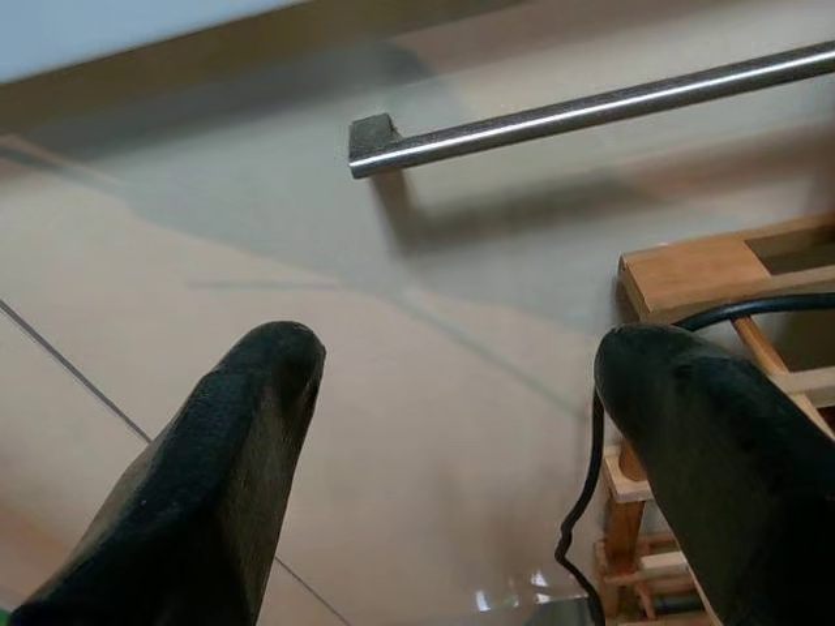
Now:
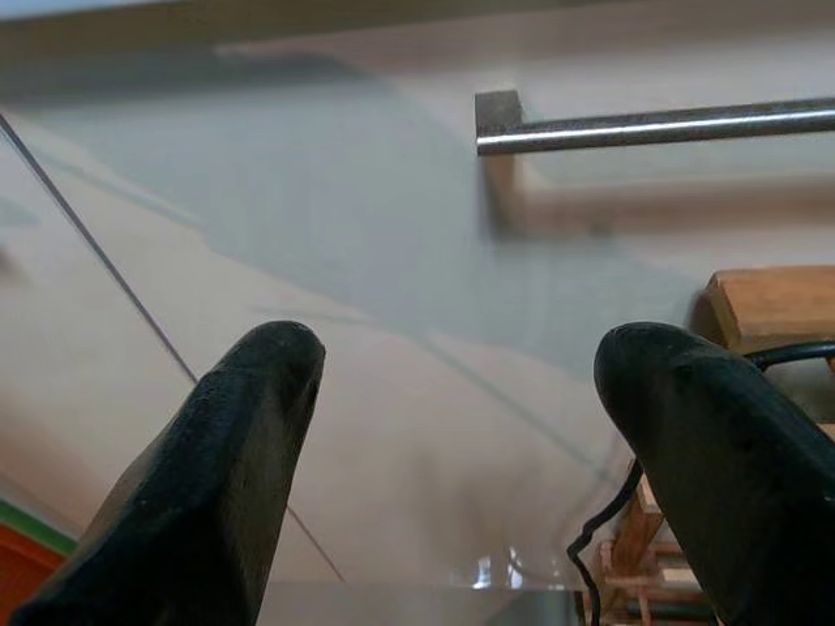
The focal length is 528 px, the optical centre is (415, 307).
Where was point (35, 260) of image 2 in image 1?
out of view
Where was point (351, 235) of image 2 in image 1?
[269, 272]
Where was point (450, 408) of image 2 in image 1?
[409, 428]
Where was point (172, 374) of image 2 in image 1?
[129, 437]
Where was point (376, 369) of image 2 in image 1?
[327, 400]
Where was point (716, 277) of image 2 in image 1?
[623, 259]
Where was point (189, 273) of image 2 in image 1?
[122, 333]
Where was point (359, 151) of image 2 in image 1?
[256, 191]
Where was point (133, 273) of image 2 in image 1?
[67, 341]
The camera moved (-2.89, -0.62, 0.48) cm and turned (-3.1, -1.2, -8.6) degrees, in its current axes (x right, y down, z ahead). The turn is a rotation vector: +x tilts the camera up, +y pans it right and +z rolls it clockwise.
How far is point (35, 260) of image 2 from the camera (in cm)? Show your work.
Same point in image 1: out of view, so can't triangulate
Depth ≈ 27.0 cm
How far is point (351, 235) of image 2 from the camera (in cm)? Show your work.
Same point in image 1: (269, 272)
Lens distortion: small
Corrected for the turn = (269, 272) rotated by (3.1, 1.2, 8.6) degrees = (289, 223)
Disparity in x = 289 - 351 = -62 px
Pixels from centre = 289 - 415 = -126 px
Depth = (focal length × move right - pixels from centre × move ahead) / disparity = (528 × (-2.89) - (-126) × 0.48) / (-62) = (-1525.92 - (-60.48)) / (-62) = -1465.44 / (-62) = 23.6 cm
